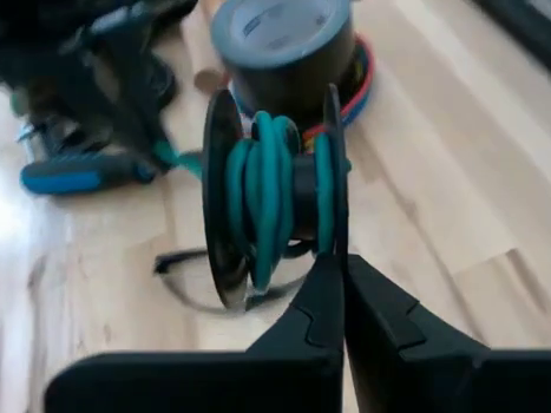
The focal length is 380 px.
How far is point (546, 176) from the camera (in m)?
0.249
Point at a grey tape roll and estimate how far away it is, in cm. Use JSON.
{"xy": [297, 59], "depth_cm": 25.3}
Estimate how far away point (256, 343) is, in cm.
6.1
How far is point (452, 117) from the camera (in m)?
0.289
